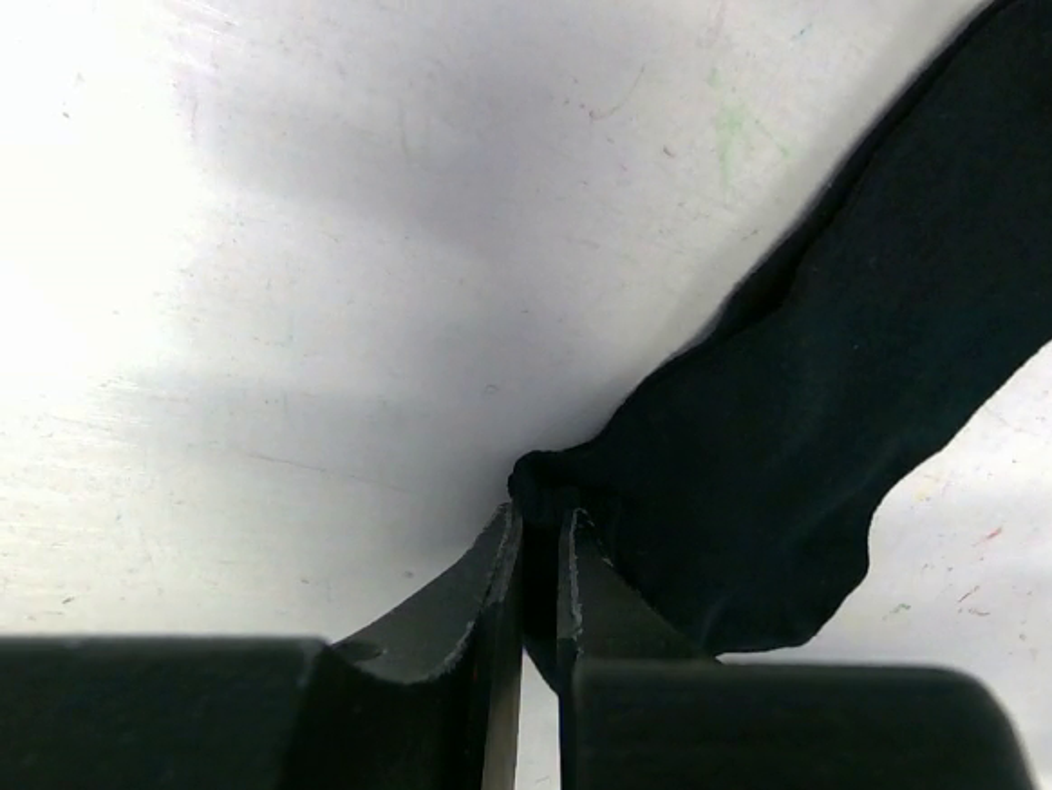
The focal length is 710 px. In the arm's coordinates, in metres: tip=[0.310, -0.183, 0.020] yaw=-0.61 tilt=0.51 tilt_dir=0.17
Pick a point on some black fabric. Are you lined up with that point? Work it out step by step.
Black fabric: at (989, 216)
Going straight down, the gripper lands at: (536, 503)
Error right in the picture ≈ 0.104 m
Error up in the picture ≈ 0.055 m
Picture right, in the arm's axes = (cos(yaw), sin(yaw)) = (cos(-0.61), sin(-0.61)) = (0.820, -0.573)
Picture up, in the arm's axes = (-sin(yaw), cos(yaw)) = (0.573, 0.820)
Move = error right × picture right + error up × picture up = 0.104 × (0.820, -0.573) + 0.055 × (0.573, 0.820) = (0.117, -0.014) m
New position = tip + move = (0.310, -0.183) + (0.117, -0.014) = (0.427, -0.197) m
Distance to move = √(0.117² + (-0.014)²) = 0.118 m
Lined up (within 0.02 m)? 0.118 ≥ 0.02, so no
